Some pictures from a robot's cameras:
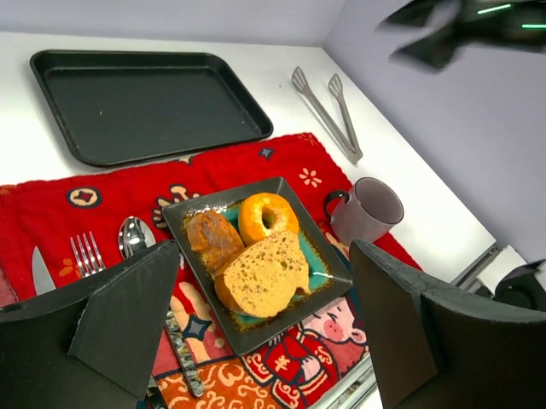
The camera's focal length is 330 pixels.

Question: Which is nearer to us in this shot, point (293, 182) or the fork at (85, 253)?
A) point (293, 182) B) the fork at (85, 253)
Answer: B

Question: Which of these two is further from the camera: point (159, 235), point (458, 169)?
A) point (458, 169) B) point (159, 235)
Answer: A

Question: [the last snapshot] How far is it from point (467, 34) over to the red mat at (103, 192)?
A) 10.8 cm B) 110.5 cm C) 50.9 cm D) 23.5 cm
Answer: C

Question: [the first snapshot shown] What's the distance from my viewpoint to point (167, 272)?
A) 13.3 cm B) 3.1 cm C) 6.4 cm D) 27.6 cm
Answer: A

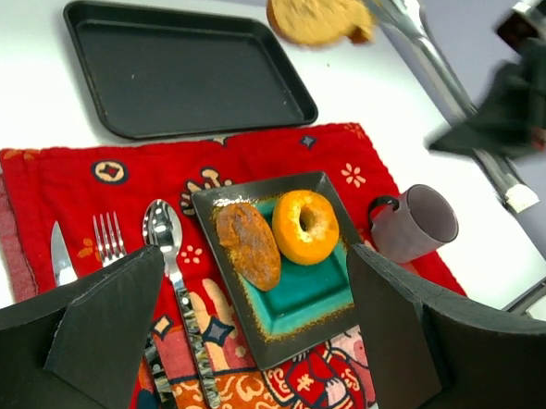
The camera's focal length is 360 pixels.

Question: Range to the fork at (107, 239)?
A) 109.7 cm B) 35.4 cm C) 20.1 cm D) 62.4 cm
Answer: B

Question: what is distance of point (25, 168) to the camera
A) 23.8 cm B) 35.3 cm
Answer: B

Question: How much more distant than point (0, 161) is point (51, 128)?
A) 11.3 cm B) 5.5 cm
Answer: B

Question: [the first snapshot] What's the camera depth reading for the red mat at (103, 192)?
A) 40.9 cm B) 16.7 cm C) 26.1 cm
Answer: A

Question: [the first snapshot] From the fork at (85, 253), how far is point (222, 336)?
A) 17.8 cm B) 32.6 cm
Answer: A

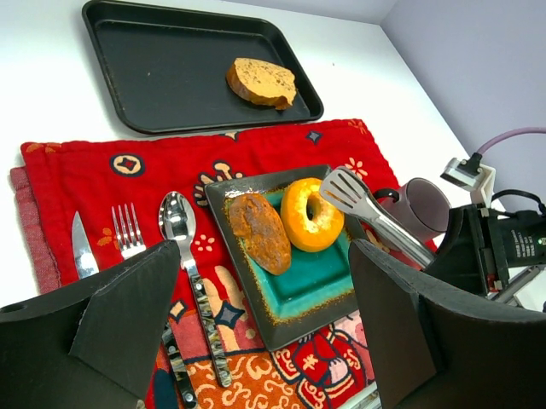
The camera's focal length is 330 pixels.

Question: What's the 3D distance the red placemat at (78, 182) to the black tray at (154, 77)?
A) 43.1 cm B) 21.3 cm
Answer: B

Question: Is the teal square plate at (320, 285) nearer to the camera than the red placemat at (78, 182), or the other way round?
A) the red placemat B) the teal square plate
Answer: A

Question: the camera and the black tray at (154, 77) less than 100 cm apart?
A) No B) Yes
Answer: B

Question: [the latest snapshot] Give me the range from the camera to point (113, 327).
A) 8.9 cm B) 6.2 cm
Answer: A

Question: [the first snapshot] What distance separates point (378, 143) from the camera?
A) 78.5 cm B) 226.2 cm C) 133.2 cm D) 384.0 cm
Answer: A

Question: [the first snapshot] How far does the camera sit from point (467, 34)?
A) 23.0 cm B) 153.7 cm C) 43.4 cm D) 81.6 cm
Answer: C

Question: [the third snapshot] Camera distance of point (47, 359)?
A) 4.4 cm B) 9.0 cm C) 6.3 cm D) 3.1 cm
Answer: C

